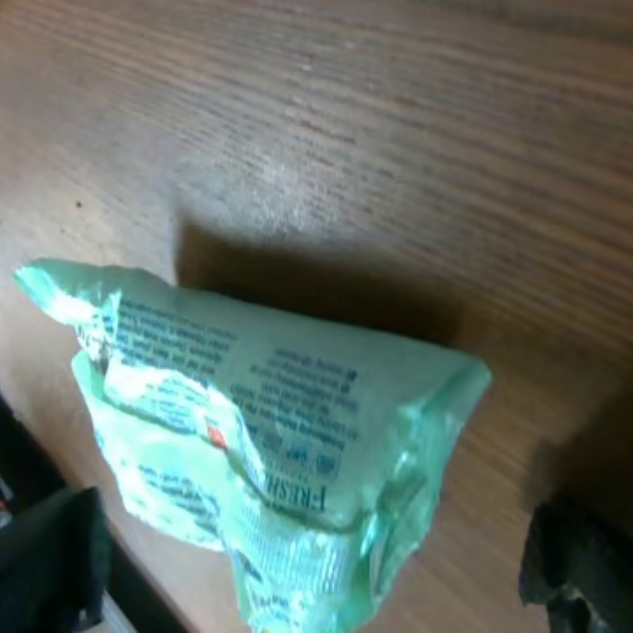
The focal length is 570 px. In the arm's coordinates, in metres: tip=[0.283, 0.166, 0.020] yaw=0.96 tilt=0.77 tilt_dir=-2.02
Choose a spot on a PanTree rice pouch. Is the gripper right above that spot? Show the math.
PanTree rice pouch: pixel (280, 415)
Going straight down, the gripper lands at: (306, 524)
Offset right in the picture ≈ -0.008 m
Offset up in the picture ≈ 0.017 m
Picture right, in the arm's axes = (cos(yaw), sin(yaw)) = (cos(0.96), sin(0.96)) = (0.574, 0.819)
Picture up, in the arm's axes = (-sin(yaw), cos(yaw)) = (-0.819, 0.574)
Move = offset right × picture right + offset up × picture up = -0.008 × (0.574, 0.819) + 0.017 × (-0.819, 0.574) = (-0.019, 0.003) m
Goal = tip + move = (0.283, 0.166) + (-0.019, 0.003) = (0.264, 0.169) m
Distance to move = √((-0.019)² + 0.003²) = 0.019 m
Lined up (within 0.02 m)? 0.019 < 0.02, so yes
